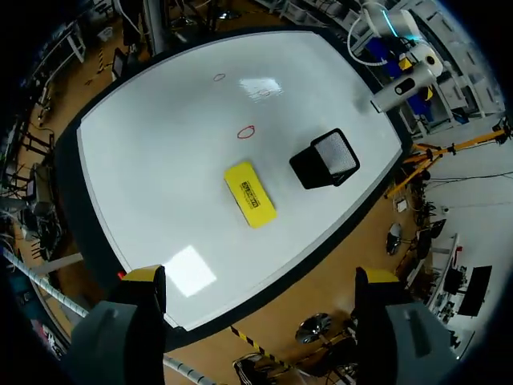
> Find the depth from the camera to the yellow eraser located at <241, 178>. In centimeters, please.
About 28.0 centimeters from the camera.
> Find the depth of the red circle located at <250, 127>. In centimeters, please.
About 31.6 centimeters from the camera.
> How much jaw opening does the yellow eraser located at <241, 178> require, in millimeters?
roughly 50 millimeters
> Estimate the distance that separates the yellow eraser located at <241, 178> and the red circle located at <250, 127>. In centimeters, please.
I get 11.3 centimeters.
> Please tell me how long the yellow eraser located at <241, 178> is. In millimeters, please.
It measures roughly 110 millimeters.
